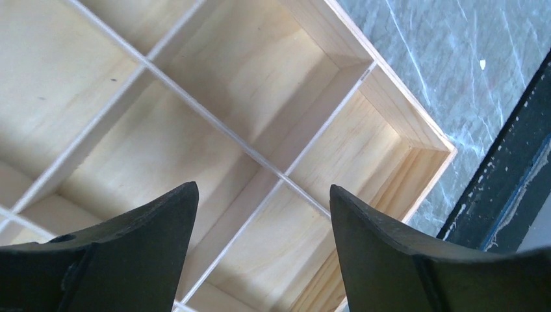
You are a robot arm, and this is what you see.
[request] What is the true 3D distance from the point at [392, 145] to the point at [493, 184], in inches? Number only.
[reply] 6.1
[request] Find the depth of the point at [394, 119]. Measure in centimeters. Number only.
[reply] 25.8
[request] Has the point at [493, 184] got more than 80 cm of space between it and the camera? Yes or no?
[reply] no
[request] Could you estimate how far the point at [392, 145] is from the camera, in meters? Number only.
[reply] 0.277
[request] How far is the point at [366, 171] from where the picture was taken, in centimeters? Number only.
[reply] 27.2
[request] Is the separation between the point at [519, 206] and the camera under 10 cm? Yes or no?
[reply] no
